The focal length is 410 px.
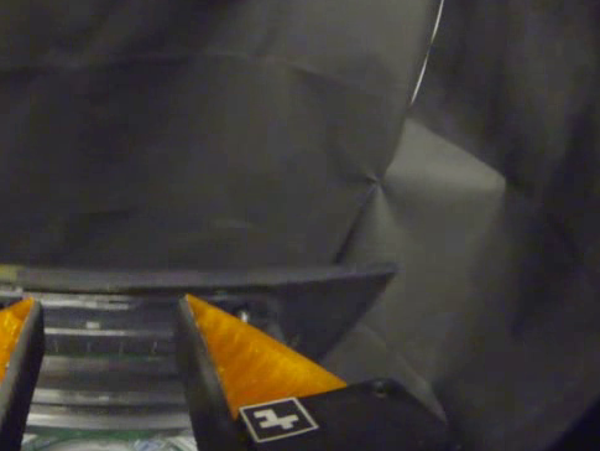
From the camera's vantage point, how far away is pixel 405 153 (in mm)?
715

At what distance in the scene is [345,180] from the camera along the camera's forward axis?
75.0 centimetres

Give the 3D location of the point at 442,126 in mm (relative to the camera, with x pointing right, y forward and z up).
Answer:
(262, 666, 173)

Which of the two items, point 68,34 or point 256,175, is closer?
point 68,34

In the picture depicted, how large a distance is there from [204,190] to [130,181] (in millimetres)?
136

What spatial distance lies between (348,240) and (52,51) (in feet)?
2.149

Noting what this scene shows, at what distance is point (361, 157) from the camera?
726 mm

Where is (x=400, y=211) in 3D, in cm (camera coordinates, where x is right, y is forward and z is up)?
(18.8, 74.0, 2.2)

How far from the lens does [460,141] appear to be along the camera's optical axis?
2.125 feet

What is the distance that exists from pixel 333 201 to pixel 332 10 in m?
0.382

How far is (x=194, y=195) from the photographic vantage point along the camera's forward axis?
2.326ft

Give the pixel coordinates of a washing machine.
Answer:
(109, 392)

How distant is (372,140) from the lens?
70.7 centimetres

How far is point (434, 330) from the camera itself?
731 millimetres

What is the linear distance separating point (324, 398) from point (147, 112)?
0.575m

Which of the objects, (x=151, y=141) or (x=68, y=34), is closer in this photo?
(x=68, y=34)

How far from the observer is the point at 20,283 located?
177mm

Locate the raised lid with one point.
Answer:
(109,276)

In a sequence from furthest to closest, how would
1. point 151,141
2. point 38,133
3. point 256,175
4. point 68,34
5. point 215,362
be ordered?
1. point 256,175
2. point 151,141
3. point 38,133
4. point 68,34
5. point 215,362
